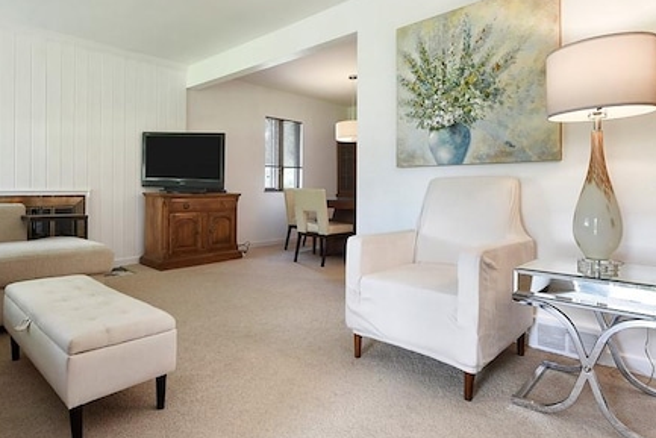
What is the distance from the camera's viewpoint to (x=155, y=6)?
3.03m

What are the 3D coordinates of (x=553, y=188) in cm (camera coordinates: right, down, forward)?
(117, -17, 222)

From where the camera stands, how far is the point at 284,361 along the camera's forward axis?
2068mm

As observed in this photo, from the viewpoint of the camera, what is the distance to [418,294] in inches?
72.1

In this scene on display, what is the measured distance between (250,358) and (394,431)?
0.84 m

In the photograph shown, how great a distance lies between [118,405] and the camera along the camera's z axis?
1626 millimetres

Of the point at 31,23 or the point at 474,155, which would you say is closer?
the point at 474,155

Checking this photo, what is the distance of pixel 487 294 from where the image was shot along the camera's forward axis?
66.8 inches

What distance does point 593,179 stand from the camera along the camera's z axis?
170cm

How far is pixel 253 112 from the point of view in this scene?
5555mm

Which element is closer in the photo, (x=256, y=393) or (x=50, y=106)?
(x=256, y=393)

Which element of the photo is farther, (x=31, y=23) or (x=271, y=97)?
(x=271, y=97)

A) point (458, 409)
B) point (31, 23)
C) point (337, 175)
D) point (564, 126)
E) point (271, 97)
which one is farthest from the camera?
point (337, 175)

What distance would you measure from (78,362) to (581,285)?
1.77m

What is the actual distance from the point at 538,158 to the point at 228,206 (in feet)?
10.7

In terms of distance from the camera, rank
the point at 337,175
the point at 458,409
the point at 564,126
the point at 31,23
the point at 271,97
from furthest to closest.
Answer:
the point at 337,175 → the point at 271,97 → the point at 31,23 → the point at 564,126 → the point at 458,409

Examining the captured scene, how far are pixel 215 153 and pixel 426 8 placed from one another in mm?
2717

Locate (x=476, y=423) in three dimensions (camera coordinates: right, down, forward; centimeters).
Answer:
(53, 73, 160)

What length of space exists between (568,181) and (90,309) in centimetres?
230

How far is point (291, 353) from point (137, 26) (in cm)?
310

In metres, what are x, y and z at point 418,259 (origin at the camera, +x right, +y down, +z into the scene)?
(0.51, 0.22, 2.39)

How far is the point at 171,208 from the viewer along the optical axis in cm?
411

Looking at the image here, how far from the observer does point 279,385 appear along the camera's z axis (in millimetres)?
1824
